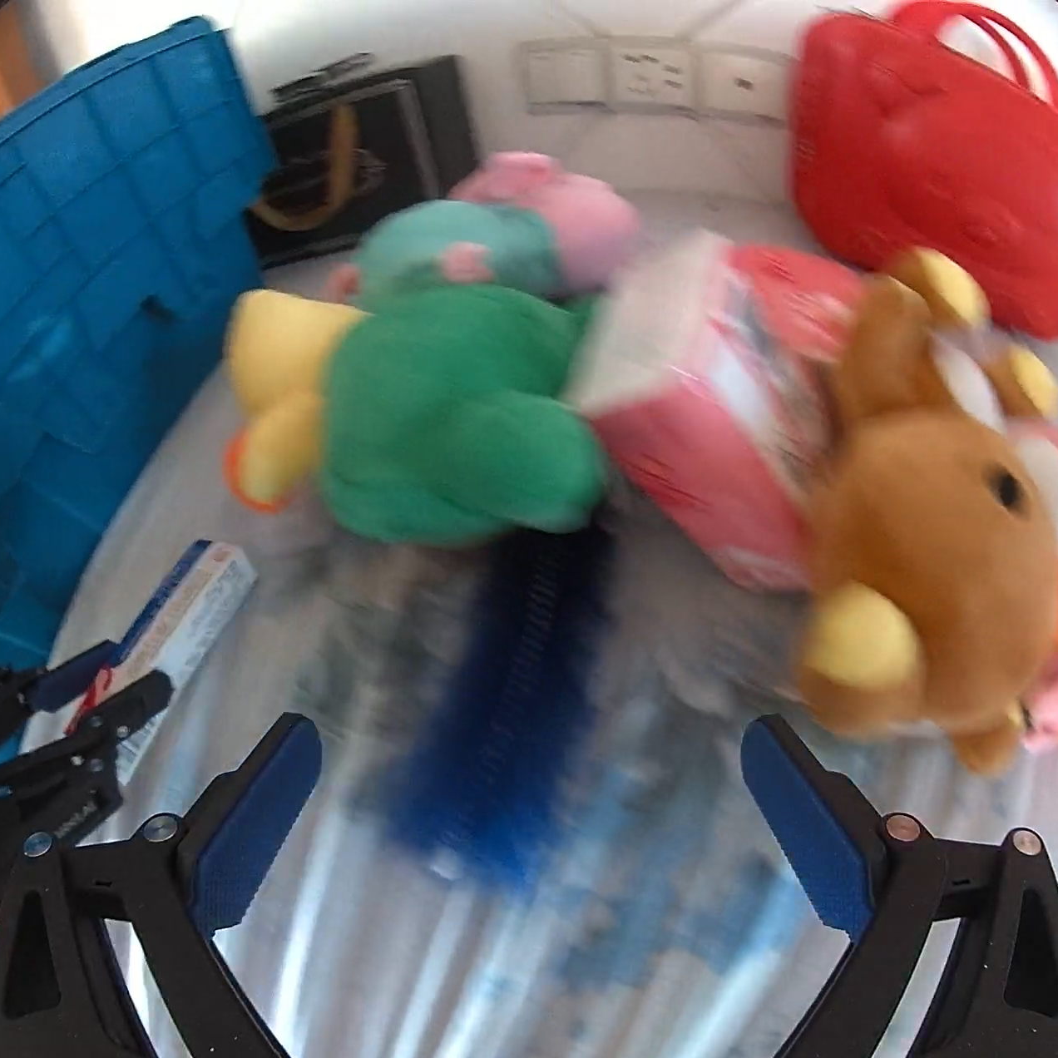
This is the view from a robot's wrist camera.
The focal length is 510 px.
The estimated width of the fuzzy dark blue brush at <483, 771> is 5.8 cm.
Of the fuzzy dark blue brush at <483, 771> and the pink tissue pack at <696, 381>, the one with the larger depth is the fuzzy dark blue brush.
